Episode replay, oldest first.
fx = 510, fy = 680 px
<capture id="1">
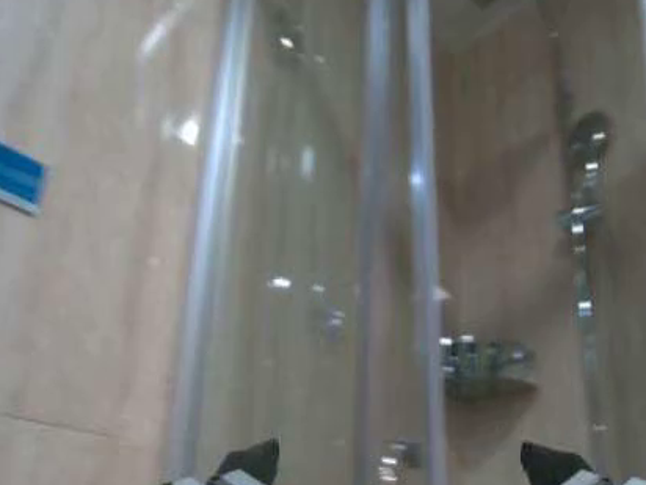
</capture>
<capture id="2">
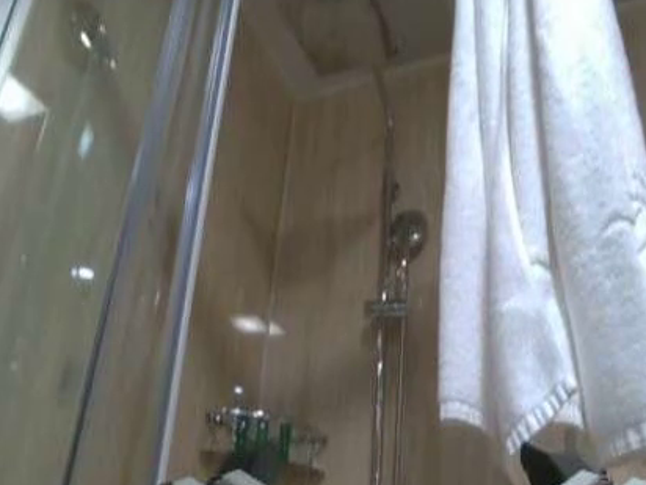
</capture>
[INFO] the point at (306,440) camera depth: 119.7 cm.
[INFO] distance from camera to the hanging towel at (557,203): 50.9 cm.
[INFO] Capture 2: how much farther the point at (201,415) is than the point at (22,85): 31.8 cm.
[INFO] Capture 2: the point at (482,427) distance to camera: 49.8 cm.
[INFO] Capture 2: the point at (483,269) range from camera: 54.7 cm.
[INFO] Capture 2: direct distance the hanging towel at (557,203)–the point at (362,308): 80.3 cm.
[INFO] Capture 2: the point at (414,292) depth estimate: 122.6 cm.
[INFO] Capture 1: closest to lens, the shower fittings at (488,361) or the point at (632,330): The point at (632,330).
